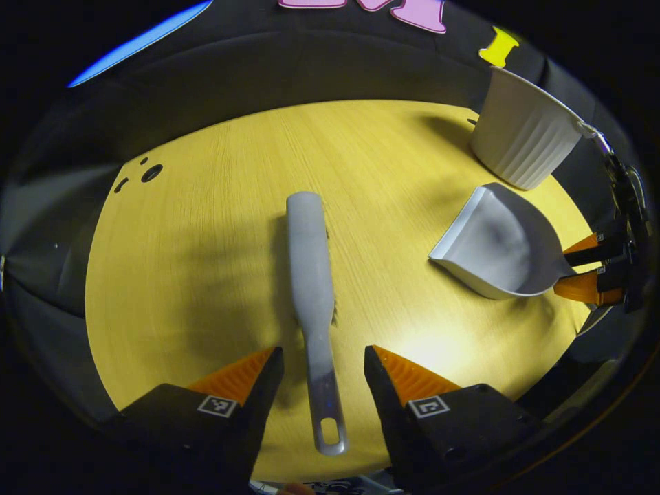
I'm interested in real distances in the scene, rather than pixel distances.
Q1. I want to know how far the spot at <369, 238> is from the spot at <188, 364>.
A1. 261 millimetres.

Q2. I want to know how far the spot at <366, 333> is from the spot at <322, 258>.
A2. 97 millimetres.

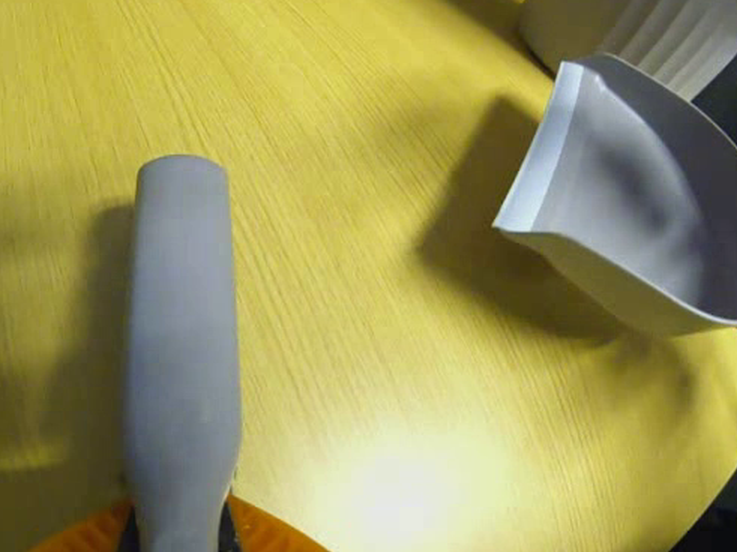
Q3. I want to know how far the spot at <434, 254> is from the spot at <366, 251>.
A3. 37 millimetres.

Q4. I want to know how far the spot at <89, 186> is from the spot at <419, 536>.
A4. 237 millimetres.

